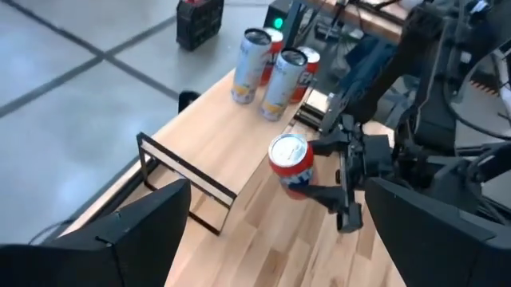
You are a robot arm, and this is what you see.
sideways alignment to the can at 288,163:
Right: 3.1cm.
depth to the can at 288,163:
34.7cm.
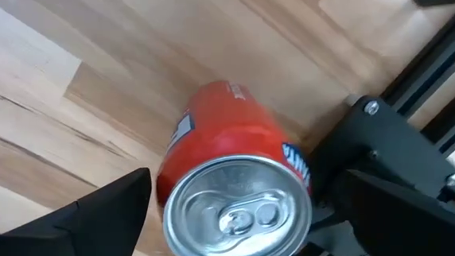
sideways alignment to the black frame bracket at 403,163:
Right: 12.9cm.
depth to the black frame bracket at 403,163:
20.5cm.
